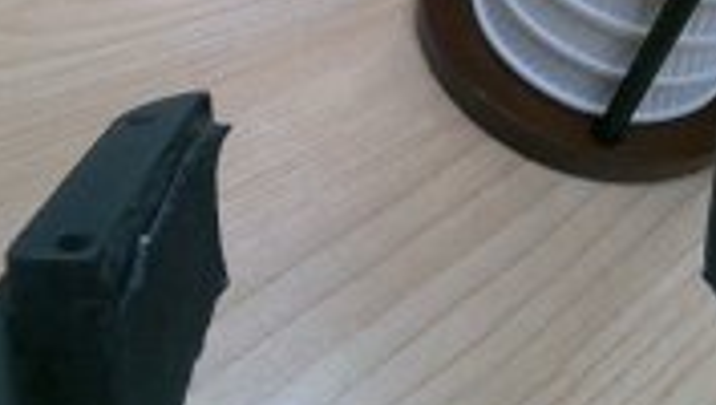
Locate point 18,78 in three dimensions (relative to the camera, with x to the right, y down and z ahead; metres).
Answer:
(-0.087, -0.032, 0.224)

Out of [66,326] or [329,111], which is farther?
[329,111]

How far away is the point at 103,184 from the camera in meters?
0.079

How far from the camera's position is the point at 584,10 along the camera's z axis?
0.674ft

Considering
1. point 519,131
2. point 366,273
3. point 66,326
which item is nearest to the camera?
point 66,326

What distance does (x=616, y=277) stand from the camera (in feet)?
0.721

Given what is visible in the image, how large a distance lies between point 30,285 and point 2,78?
6.77 inches

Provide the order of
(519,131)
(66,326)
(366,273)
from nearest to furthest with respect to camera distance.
(66,326), (366,273), (519,131)

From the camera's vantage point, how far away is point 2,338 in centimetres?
6.4

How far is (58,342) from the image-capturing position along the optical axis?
7.0cm

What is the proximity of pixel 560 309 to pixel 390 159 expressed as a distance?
5.6cm

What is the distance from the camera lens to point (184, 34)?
0.241 meters

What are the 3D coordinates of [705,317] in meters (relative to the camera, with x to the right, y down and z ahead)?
(0.085, 0.028, 0.218)

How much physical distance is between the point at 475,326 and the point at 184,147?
131mm

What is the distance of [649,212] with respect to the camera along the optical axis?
23.2cm

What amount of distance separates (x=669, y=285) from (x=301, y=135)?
100mm

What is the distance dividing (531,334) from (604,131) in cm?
5.6

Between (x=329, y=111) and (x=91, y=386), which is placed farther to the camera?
(x=329, y=111)

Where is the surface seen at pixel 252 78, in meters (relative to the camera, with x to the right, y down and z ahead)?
(-0.028, -0.034, 0.236)

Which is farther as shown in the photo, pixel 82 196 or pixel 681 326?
pixel 681 326

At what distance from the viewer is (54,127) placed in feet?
0.718

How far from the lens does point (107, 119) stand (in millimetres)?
222

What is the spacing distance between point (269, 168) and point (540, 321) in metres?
0.076
